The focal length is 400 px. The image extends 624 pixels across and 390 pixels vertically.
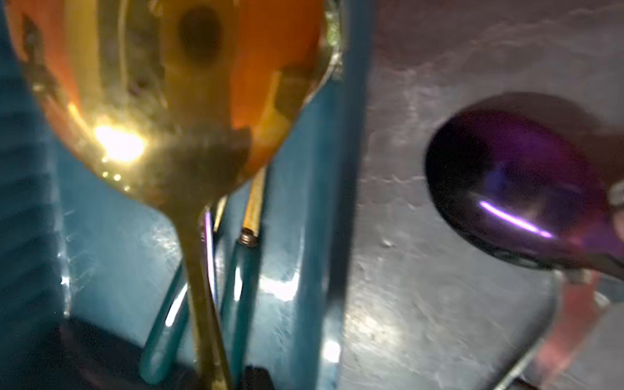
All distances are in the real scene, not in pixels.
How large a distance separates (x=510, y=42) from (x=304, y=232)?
9.9cm

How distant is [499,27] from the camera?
0.494 feet

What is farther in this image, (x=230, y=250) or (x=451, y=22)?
(x=230, y=250)

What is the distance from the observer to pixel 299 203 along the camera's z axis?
0.176 m

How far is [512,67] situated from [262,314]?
0.452ft

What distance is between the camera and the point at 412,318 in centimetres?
18.6

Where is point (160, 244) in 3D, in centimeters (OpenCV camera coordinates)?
(-7.7, 2.3, 19.2)

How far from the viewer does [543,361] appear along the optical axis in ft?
0.602

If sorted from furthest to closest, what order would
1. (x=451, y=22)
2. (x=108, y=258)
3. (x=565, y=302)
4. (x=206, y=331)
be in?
(x=108, y=258), (x=565, y=302), (x=451, y=22), (x=206, y=331)

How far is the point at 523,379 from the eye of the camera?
0.187 metres

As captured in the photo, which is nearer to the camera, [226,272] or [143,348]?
[226,272]

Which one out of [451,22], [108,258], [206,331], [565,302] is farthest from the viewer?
[108,258]

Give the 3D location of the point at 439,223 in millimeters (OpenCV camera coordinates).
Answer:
(47, 10, 173)

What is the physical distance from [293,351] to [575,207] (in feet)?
0.393

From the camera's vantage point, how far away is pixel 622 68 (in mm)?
151

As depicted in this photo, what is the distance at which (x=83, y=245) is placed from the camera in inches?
7.79

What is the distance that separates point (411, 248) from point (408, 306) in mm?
25

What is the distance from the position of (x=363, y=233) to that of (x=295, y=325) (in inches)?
2.07

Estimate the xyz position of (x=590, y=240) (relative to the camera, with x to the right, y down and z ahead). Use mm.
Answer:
(87, 13, 154)

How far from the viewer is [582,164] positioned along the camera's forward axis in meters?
0.153

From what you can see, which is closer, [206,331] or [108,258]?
[206,331]

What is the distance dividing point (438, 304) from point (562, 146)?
2.82 inches

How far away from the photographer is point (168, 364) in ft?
0.660
